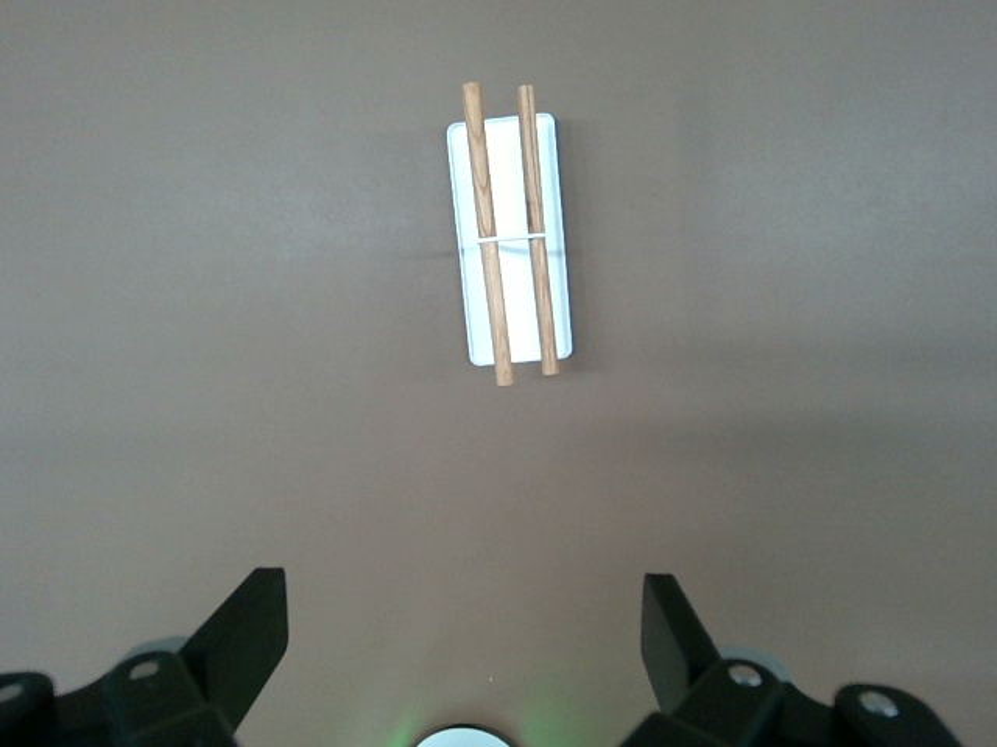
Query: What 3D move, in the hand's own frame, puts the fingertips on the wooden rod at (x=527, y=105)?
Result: Right 2.9 centimeters, then up 25.7 centimeters, then forward 35.1 centimeters
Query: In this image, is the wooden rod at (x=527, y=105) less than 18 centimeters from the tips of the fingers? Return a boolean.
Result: False
